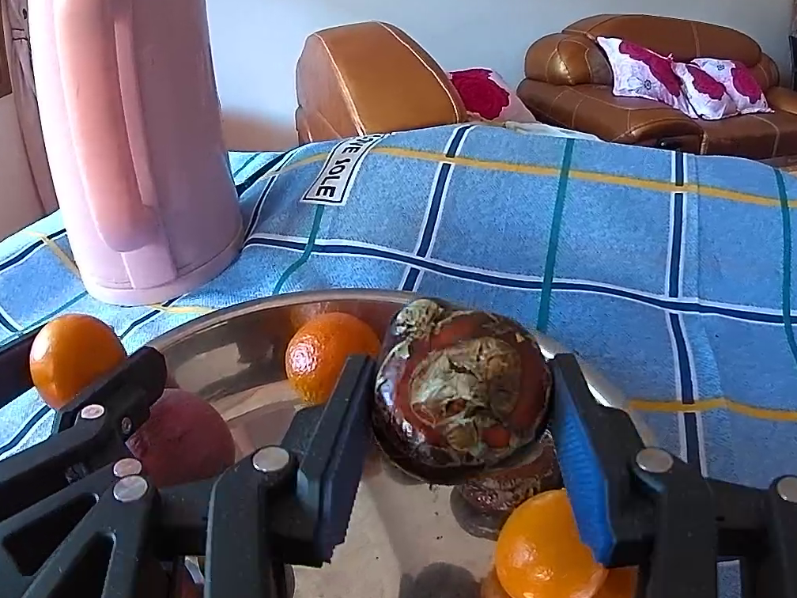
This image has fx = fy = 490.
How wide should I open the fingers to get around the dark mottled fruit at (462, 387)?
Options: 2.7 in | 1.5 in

1.5 in

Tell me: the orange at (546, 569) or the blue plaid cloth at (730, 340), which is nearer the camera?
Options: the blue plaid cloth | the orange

the orange

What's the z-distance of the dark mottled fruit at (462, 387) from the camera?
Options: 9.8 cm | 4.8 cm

9.8 cm

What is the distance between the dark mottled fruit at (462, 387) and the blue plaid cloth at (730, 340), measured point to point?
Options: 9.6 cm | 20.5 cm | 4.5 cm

20.5 cm

